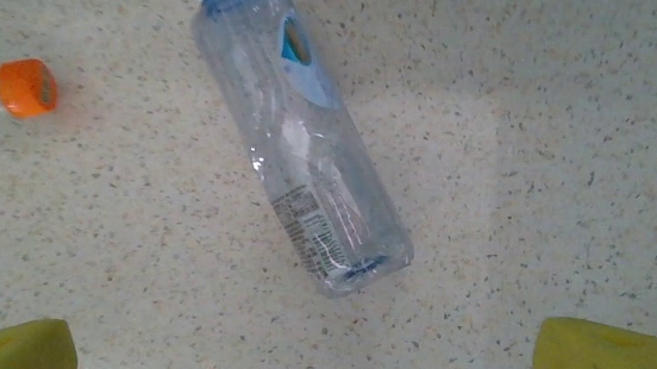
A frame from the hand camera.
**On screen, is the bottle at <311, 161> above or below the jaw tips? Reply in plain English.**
The bottle at <311, 161> appears above the jaw tips in the photo.

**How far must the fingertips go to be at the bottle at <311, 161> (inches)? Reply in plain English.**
The straight-line distance between the gripper tips and the bottle at <311, 161> is 5.0 inches.

